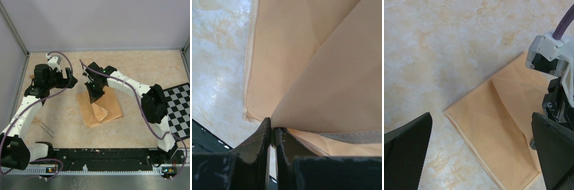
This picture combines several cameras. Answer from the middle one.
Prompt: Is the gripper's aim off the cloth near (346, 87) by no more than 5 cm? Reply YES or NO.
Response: NO

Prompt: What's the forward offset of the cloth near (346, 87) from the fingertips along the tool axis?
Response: 2.8 cm

